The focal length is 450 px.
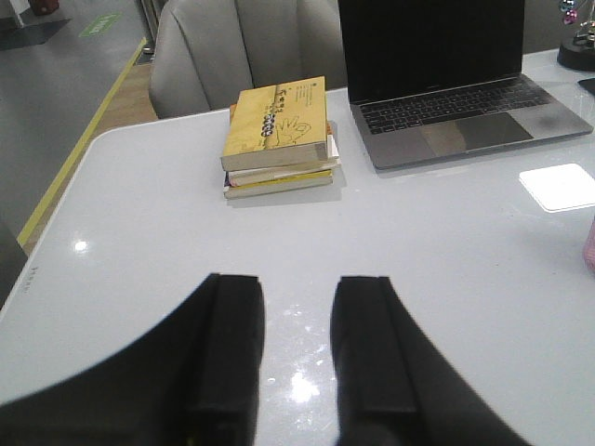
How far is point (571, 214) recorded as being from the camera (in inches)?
20.47

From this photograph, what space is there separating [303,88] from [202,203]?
0.25m

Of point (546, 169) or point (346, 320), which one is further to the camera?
point (546, 169)

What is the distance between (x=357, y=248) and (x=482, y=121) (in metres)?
0.32

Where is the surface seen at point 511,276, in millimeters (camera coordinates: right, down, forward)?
(216, 75, 464)

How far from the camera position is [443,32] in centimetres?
75.4

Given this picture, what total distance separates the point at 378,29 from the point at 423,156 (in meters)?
0.24

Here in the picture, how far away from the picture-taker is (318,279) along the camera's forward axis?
0.50 metres

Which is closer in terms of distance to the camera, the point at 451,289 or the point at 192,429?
the point at 192,429

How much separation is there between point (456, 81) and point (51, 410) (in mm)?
826

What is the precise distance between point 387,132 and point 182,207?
0.33 metres

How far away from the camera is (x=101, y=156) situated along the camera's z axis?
31.38 inches

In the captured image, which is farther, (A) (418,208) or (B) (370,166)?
(B) (370,166)

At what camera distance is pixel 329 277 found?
1.632 ft

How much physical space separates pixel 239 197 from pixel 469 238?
30.7 cm

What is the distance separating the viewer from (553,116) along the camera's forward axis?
669 mm

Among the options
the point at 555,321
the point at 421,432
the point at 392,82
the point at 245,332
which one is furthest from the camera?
the point at 392,82

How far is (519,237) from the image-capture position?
50.4 cm

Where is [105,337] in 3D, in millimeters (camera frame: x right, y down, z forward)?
(-201, 141, 479)

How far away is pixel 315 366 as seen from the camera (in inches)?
16.36

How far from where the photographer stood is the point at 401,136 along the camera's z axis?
27.12 inches

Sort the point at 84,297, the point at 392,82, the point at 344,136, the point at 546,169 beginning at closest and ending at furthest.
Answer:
the point at 84,297 → the point at 546,169 → the point at 344,136 → the point at 392,82

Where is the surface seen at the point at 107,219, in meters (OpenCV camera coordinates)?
(-0.269, 0.025, 0.645)
